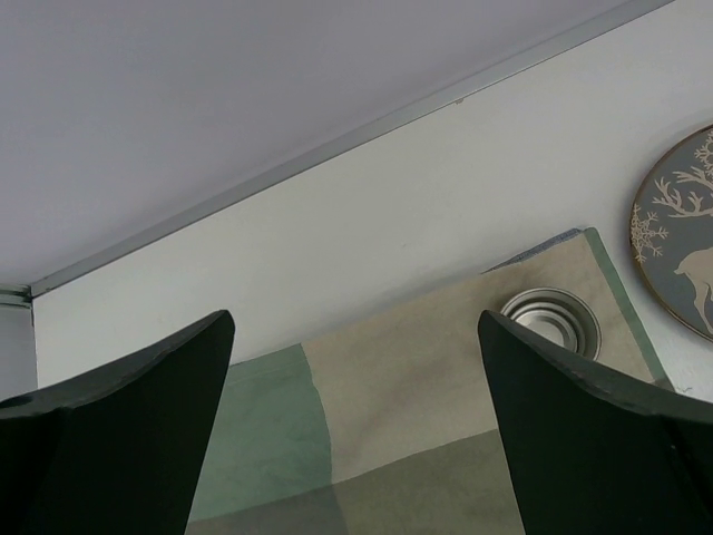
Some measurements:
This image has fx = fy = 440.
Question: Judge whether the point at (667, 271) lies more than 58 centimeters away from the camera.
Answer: No.

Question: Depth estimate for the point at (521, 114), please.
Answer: 46.6 centimeters.

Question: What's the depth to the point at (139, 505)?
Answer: 8.9 centimeters.

